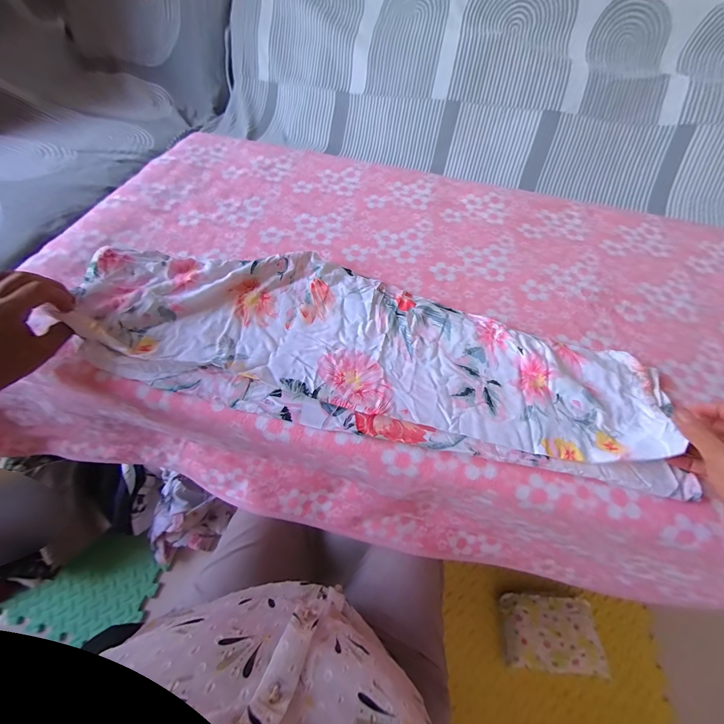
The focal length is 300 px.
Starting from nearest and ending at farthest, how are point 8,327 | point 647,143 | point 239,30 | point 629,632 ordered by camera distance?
point 8,327
point 629,632
point 647,143
point 239,30

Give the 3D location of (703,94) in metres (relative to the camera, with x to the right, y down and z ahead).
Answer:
(1.166, -0.914, 1.040)

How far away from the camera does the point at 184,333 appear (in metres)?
0.387

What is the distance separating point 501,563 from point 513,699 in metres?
0.548

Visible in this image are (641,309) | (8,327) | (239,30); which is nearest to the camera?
(8,327)

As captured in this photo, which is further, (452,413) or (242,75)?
(242,75)

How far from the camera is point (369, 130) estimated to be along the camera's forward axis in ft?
4.133

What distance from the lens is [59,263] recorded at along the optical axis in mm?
443

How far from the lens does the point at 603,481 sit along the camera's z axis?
318mm

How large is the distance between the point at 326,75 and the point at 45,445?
1.632 meters

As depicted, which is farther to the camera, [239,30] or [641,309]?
[239,30]

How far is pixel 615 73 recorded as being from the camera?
1083 mm

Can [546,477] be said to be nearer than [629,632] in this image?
Yes

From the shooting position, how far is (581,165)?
3.635 ft

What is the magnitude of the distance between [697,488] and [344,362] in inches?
15.67

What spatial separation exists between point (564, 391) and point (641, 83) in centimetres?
142.7

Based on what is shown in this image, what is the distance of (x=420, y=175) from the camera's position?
2.104 feet

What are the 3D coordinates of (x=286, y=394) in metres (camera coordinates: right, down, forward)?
(-0.088, 0.038, 0.356)

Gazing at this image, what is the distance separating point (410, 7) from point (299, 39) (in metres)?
0.483

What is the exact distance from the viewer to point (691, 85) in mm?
1046

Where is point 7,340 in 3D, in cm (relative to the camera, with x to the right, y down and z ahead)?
(-36.3, -2.2, 31.1)

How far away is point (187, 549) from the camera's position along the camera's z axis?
85.4 cm

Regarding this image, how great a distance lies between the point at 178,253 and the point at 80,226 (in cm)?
16.5
